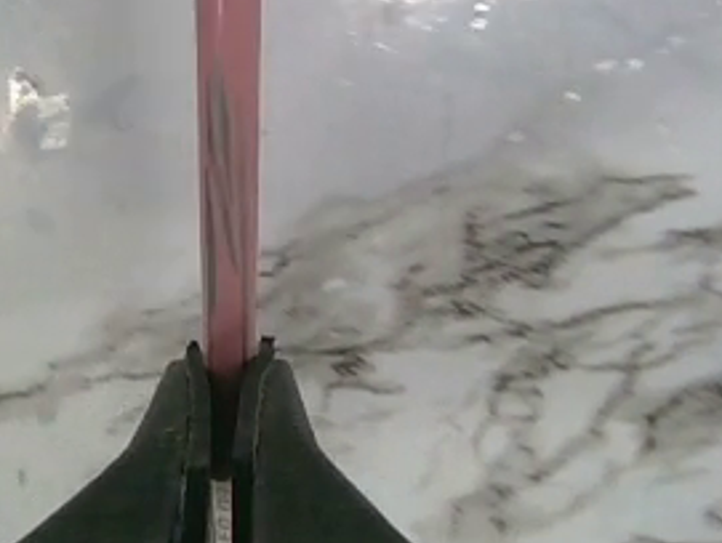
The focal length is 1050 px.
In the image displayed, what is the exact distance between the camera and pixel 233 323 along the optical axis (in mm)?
129

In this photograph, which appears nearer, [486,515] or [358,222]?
[358,222]

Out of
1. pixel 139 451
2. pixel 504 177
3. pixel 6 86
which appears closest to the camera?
pixel 139 451

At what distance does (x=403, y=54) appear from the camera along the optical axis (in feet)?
0.533

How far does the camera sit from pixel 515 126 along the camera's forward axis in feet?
0.564

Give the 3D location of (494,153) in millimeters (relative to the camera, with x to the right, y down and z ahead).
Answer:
(22, -20, 174)

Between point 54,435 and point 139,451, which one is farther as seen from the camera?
point 54,435

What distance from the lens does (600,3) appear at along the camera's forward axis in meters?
0.163

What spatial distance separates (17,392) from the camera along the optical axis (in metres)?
0.185

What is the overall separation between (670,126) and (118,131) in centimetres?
9.0

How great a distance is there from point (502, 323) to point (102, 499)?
0.362 ft

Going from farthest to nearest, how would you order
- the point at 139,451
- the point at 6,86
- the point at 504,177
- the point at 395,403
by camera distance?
the point at 395,403, the point at 504,177, the point at 6,86, the point at 139,451

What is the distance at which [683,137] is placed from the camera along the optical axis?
0.177 metres

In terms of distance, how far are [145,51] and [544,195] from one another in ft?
0.232

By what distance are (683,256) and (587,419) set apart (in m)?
0.038

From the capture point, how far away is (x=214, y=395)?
0.130 meters

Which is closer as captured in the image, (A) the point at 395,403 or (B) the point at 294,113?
(B) the point at 294,113

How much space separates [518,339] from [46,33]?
9.9 cm

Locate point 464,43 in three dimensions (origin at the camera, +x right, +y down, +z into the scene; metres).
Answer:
(0.016, -0.035, 0.163)

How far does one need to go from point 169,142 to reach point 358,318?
0.047 metres

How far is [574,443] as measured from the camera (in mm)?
210

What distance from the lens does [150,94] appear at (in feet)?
0.523

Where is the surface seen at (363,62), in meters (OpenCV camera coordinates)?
(0.000, -0.032, 0.162)
